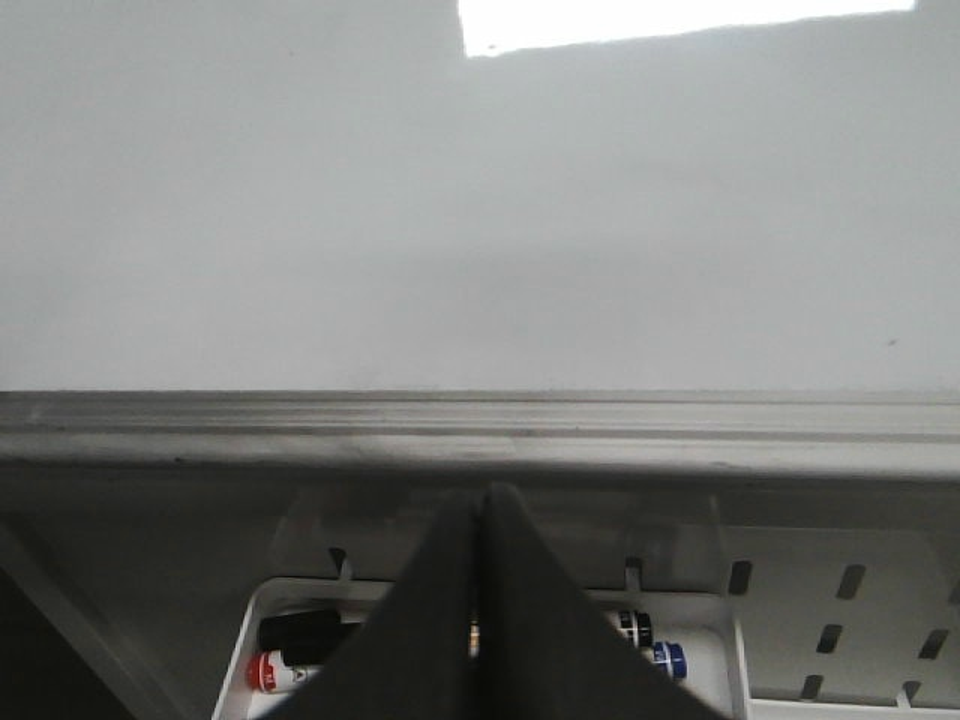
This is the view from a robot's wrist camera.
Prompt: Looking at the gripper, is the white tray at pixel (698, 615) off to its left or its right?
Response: right

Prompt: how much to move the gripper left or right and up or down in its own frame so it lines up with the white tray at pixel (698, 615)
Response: 0.089 metres to the right and 0.141 metres down

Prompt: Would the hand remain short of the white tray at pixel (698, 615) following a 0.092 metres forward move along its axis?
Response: yep

